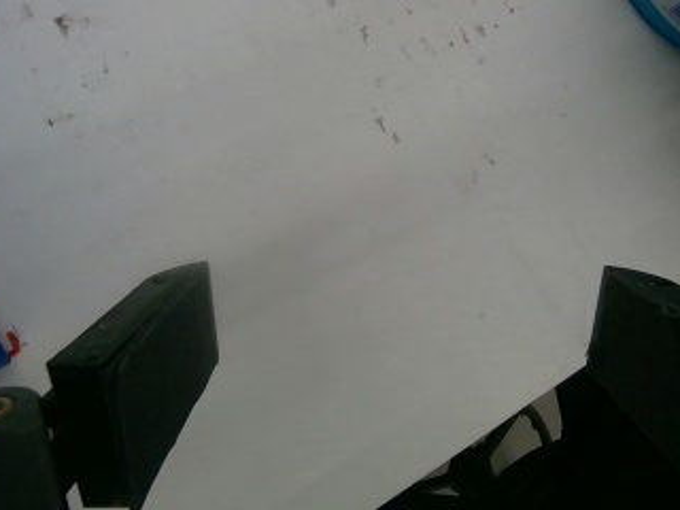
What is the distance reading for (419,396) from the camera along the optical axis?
0.226 m

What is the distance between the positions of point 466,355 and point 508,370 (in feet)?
0.085

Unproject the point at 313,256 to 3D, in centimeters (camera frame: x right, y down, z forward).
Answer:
(-1.2, 0.1, 21.7)

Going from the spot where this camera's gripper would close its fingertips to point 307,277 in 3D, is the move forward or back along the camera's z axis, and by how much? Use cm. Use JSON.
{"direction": "forward", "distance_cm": 10.3}

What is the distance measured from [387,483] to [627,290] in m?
0.178

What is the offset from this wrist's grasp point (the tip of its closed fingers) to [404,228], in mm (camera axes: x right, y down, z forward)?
(19, -21, 113)

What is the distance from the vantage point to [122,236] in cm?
20.0

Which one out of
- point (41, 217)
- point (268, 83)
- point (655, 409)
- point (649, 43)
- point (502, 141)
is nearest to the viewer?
point (655, 409)

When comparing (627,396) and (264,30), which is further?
(264,30)

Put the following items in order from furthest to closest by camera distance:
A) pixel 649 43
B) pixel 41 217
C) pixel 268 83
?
1. pixel 649 43
2. pixel 268 83
3. pixel 41 217

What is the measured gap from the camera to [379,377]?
0.222 metres

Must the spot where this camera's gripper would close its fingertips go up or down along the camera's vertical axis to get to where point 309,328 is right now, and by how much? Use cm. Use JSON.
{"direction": "down", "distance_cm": 2.6}

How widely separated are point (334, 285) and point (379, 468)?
9.1 centimetres

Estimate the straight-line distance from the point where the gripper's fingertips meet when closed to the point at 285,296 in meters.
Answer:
0.108

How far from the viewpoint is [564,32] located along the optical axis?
249 millimetres

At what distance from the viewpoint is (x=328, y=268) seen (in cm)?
21.8

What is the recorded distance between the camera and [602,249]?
0.250 m

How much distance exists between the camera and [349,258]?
0.723ft

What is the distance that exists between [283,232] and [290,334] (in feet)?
0.155

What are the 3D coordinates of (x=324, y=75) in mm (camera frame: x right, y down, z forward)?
(-8, -86, 220)

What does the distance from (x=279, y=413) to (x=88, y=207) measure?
0.402 ft

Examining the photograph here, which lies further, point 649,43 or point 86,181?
point 649,43

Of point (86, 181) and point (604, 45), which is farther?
point (604, 45)

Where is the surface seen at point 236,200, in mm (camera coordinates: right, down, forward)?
(-47, -25, 211)

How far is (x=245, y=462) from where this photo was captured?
0.682 ft

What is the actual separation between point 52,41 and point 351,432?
0.711 feet

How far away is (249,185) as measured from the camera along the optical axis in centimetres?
21.2
